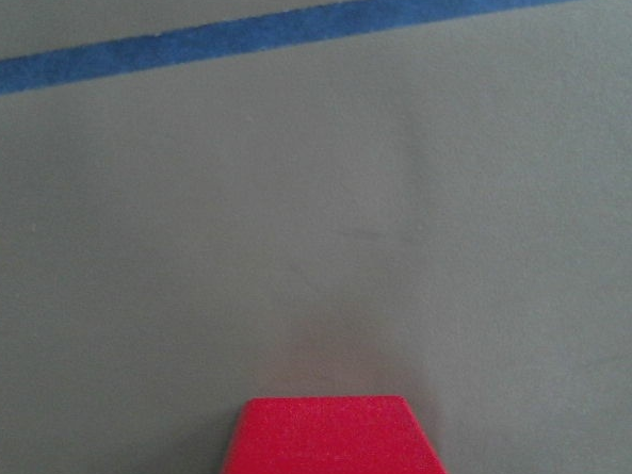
Q: If I drew a straight line from the surface at 293,194 to the surface at 55,50, how long would it be?
A: 8.3 cm.
Q: Compute the depth of the surface at 55,50 in camera coordinates.
A: 14.8 cm.
Q: Estimate depth: the surface at 293,194.
A: 15.2 cm.
Q: What's the as-the-crow-flies distance from the surface at 414,353 to the surface at 516,346?
A: 3.2 cm.
Q: Determine the distance from the surface at 85,211 to the surface at 501,180.
A: 12.8 cm.
Q: How far does the surface at 501,180 lie from the point of view of this shot?
A: 15.3 cm.
Q: Can you tell how far the surface at 485,325 is from the camera?
A: 15.5 cm.
